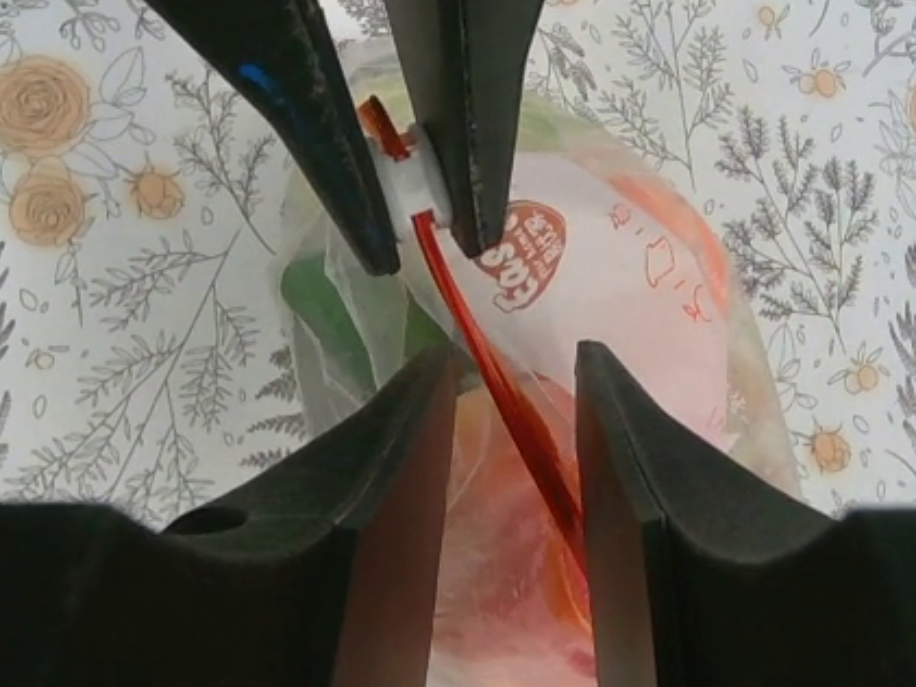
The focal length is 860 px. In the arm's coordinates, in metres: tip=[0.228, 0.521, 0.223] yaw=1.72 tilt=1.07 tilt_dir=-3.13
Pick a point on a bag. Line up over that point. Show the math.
Bag: at (603, 257)
Going straight down, the gripper lands at: (400, 387)
Gap right in the picture ≈ 0.023 m
Gap up in the picture ≈ 0.022 m
Picture right, in the arm's axes = (cos(yaw), sin(yaw)) = (cos(1.72), sin(1.72)) = (-0.149, 0.989)
Picture up, in the arm's axes = (-sin(yaw), cos(yaw)) = (-0.989, -0.149)
Move = gap right × picture right + gap up × picture up = 0.023 × (-0.149, 0.989) + 0.022 × (-0.989, -0.149) = (-0.025, 0.019) m
New position = tip + move = (0.228, 0.521) + (-0.025, 0.019) = (0.203, 0.540) m
Length of the move = √((-0.025)² + 0.019²) = 0.031 m
Lined up before the move (within 0.02 m)? 0.031 ≥ 0.02, so no
